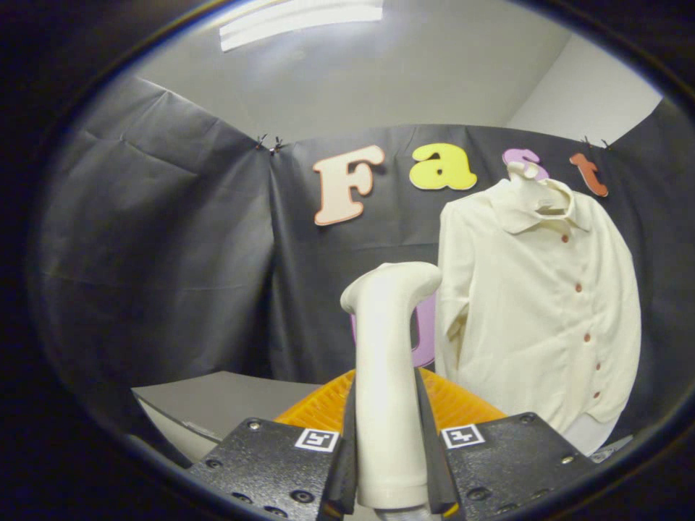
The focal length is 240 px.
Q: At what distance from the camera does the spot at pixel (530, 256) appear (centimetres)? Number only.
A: 28.3
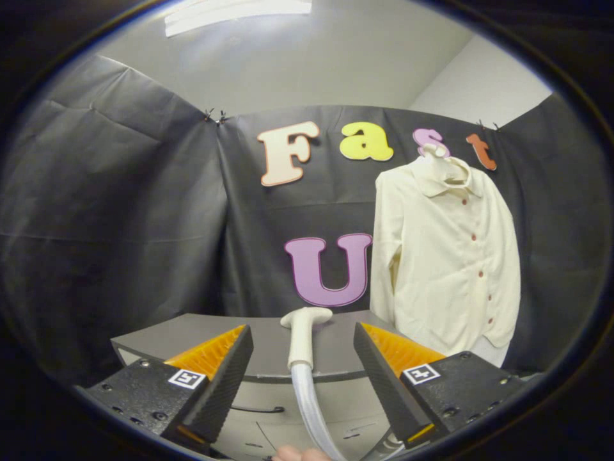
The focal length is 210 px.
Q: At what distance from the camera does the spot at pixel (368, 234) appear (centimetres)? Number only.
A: 74.3
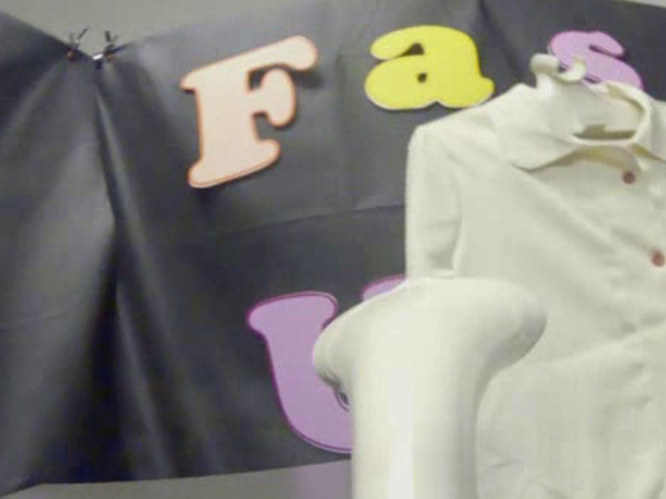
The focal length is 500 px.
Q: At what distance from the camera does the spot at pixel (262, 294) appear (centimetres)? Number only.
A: 82.1
